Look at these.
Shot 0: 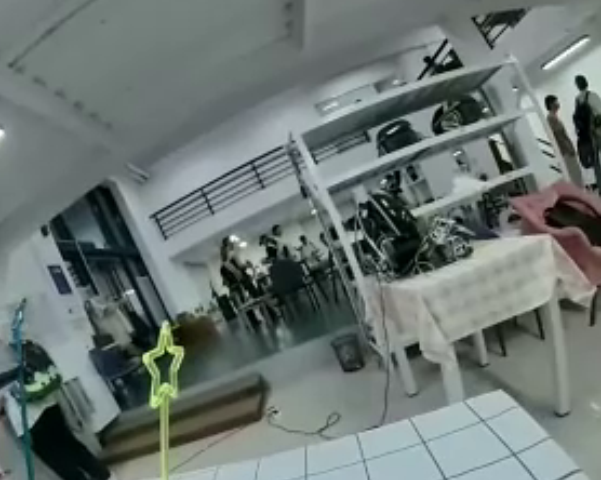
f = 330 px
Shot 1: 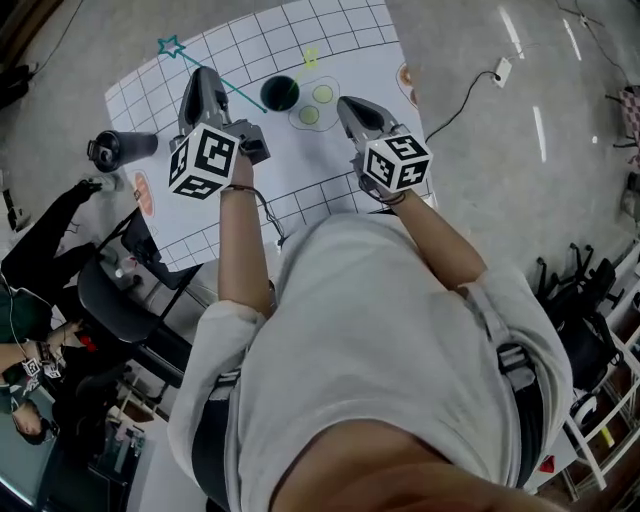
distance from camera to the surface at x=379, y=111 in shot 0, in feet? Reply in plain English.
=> About 8.7 feet from the camera.
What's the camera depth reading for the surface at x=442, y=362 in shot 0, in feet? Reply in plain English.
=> Roughly 3.7 feet.
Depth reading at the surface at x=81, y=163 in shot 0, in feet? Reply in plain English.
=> About 9.4 feet from the camera.
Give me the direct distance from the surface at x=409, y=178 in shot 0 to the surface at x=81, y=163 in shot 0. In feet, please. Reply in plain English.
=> They're about 10.1 feet apart.
